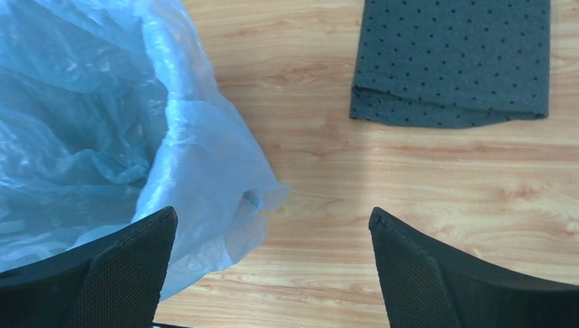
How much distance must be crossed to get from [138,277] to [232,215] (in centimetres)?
14.6

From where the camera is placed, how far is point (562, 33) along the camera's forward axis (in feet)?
1.37

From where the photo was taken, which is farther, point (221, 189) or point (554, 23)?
point (554, 23)

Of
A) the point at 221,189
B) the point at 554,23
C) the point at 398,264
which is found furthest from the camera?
the point at 554,23

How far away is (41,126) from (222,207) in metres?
0.21

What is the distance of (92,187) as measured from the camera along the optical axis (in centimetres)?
35.8

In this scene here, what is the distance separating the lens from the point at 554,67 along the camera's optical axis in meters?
0.41

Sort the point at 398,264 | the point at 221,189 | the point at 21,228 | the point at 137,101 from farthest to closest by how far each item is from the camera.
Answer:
the point at 137,101 → the point at 21,228 → the point at 221,189 → the point at 398,264

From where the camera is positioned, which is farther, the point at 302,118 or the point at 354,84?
the point at 302,118

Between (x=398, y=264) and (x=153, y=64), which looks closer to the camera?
(x=398, y=264)

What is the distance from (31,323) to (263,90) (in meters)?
0.45

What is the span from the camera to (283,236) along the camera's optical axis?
45.0 cm

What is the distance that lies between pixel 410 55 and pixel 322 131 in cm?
14.9

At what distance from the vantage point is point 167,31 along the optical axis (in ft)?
0.71

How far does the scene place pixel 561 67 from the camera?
0.41m

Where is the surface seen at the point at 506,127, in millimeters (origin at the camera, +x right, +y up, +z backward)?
(270, 45, -413)

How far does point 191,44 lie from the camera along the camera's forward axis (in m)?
0.23

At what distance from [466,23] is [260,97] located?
0.935 ft

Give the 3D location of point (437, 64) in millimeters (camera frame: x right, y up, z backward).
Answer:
(187, 125, -420)

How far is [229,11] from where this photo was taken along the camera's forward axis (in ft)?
1.73

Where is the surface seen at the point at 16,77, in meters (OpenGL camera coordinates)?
(-0.244, 0.078, -0.290)

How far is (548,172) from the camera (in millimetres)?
395

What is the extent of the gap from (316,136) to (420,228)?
181mm
